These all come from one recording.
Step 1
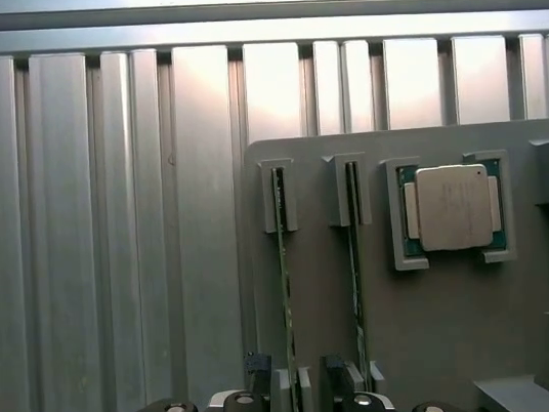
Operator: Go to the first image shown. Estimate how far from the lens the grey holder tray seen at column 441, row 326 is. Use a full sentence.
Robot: The camera sees the grey holder tray seen at column 441, row 326 at a depth of 21.6cm.
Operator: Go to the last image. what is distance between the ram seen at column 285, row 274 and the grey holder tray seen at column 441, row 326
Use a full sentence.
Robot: The straight-line distance between the ram seen at column 285, row 274 and the grey holder tray seen at column 441, row 326 is 9.3cm.
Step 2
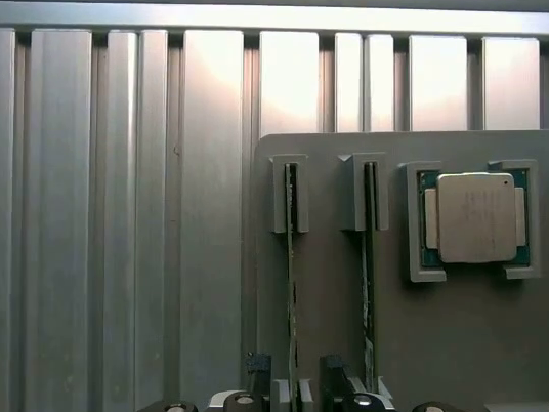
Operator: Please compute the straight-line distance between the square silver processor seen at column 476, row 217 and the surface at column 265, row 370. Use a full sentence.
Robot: The real-world distance between the square silver processor seen at column 476, row 217 and the surface at column 265, row 370 is approximately 12.8cm.
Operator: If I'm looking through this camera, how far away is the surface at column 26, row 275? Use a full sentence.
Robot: The surface at column 26, row 275 has a depth from the camera of 20.6cm.
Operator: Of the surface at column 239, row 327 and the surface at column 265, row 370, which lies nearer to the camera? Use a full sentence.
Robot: Of the surface at column 265, row 370 and the surface at column 239, row 327, the one nearer the lens is the surface at column 265, row 370.
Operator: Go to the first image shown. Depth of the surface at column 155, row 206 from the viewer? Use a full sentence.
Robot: In camera coordinates, the surface at column 155, row 206 has a depth of 22.5cm.
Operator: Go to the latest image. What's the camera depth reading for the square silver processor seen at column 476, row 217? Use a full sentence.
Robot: The image puts the square silver processor seen at column 476, row 217 at a depth of 19.1cm.
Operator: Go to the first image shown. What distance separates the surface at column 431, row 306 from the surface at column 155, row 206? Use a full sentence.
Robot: Between the surface at column 431, row 306 and the surface at column 155, row 206, the distance is 16.1cm.
